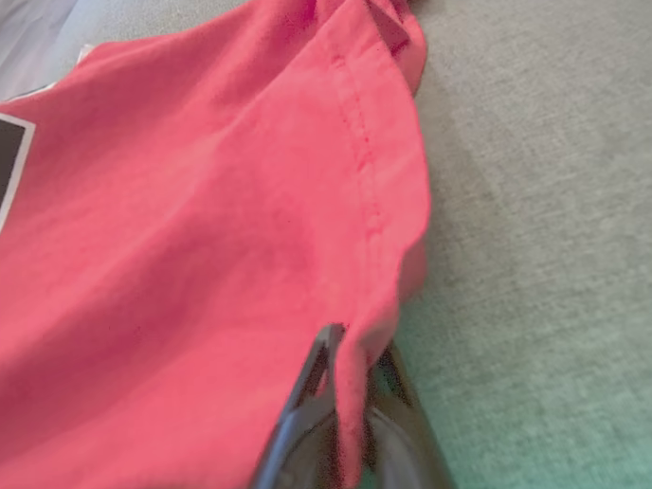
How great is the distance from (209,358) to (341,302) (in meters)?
0.034

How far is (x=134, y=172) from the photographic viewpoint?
0.554 ft

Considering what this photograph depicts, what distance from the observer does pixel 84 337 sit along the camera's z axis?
11.2cm

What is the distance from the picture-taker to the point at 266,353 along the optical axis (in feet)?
0.342

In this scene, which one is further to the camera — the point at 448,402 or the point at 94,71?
the point at 94,71

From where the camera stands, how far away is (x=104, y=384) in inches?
4.35

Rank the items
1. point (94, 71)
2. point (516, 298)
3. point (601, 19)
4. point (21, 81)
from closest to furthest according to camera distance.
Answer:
point (516, 298) → point (601, 19) → point (94, 71) → point (21, 81)

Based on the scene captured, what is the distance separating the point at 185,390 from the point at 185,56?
14.8cm

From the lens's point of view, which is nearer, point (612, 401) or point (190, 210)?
point (612, 401)

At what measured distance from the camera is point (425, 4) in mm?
221

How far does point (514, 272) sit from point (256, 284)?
6.0 cm

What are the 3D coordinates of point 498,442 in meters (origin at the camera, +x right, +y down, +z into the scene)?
(0.031, 0.036, 0.079)

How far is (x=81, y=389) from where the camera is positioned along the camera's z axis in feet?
0.362

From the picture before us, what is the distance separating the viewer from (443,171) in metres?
0.131

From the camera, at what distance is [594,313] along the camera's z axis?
3.51 inches

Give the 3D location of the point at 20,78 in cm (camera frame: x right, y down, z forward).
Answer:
(-109.3, -59.1, 176.8)

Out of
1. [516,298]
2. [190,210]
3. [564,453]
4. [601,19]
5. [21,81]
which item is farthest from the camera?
[21,81]

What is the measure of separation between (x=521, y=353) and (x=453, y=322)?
1.5 centimetres

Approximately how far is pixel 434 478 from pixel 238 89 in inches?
6.60

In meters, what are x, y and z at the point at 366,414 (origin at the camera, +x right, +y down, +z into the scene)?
(0.007, 0.028, 0.075)

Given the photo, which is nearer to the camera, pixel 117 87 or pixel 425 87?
pixel 425 87

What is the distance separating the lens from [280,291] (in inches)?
4.44

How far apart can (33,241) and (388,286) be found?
12.2cm
